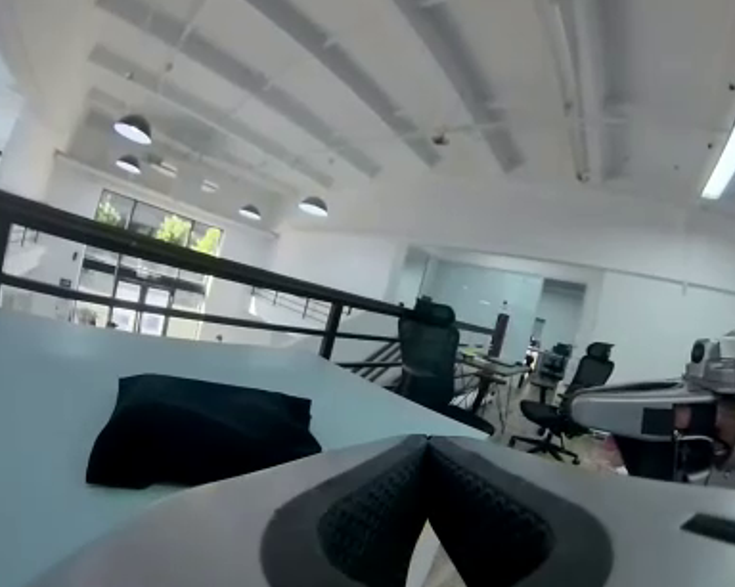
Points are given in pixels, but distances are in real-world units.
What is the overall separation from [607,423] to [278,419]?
1.418 ft

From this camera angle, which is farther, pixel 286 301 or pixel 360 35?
pixel 286 301

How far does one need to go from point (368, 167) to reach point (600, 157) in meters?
4.434

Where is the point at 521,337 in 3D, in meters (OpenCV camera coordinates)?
(2.955, 0.872, 5.031)

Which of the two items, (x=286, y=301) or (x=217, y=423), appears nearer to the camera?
(x=217, y=423)

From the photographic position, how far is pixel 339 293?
61.88 inches

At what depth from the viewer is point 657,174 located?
8.297ft

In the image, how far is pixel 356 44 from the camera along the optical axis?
115.41 inches

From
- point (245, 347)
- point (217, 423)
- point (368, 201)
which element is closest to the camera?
point (217, 423)

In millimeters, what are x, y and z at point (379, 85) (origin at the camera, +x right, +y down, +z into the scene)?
(74, -2930, 3566)

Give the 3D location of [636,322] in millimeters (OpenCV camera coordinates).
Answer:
(3504, 394, 2796)

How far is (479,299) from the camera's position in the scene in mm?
5681

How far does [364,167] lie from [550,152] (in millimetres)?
3721

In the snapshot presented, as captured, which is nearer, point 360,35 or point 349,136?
point 360,35

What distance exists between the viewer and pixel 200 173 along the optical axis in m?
6.542

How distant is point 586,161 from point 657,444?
427.9 centimetres

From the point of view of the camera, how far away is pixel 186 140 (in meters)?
5.850

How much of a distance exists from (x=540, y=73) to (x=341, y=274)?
16.576 feet

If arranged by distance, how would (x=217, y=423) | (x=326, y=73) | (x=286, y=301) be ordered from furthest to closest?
1. (x=286, y=301)
2. (x=326, y=73)
3. (x=217, y=423)

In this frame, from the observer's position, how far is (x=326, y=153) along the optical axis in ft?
18.768

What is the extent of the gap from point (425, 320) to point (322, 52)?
3.603 m

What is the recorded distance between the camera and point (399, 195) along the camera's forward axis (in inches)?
225.89

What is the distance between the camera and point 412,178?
5.618m
